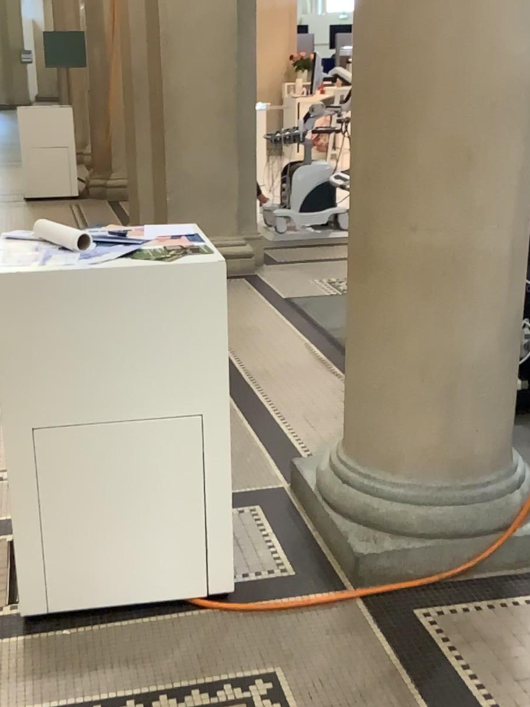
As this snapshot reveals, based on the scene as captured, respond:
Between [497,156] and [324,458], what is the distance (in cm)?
108

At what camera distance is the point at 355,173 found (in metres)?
2.71

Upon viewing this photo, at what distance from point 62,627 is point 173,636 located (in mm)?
310

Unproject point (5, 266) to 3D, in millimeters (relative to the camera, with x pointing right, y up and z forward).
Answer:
(-659, 218, 2380)

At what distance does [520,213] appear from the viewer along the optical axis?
2.71 metres

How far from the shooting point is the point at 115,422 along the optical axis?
2493mm

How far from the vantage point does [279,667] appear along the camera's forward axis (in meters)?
2.42

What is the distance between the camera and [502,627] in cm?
260

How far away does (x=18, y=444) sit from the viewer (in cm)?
245

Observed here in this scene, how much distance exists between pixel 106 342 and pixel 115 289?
0.14 m

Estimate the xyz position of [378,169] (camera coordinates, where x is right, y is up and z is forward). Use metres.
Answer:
(0.31, 0.51, 2.66)

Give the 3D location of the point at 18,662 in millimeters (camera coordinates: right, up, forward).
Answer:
(-640, -801, 2436)

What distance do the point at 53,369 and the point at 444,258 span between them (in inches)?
43.7

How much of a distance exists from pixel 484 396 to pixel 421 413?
0.19m

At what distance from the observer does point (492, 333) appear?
278 cm

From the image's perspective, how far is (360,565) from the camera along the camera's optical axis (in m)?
2.84

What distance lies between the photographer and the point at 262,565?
2.89 m
